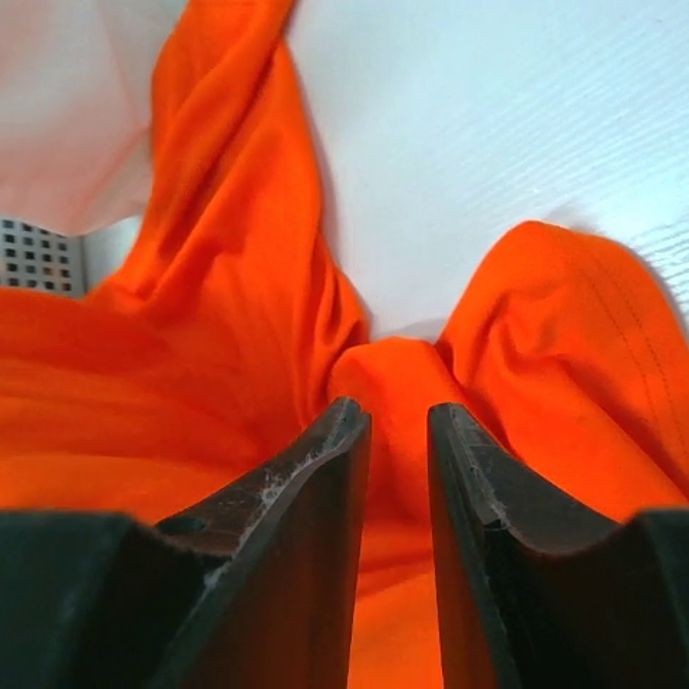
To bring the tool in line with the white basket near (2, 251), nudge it left.
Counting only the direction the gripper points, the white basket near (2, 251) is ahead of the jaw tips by 238 mm.
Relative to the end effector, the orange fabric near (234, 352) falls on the left.
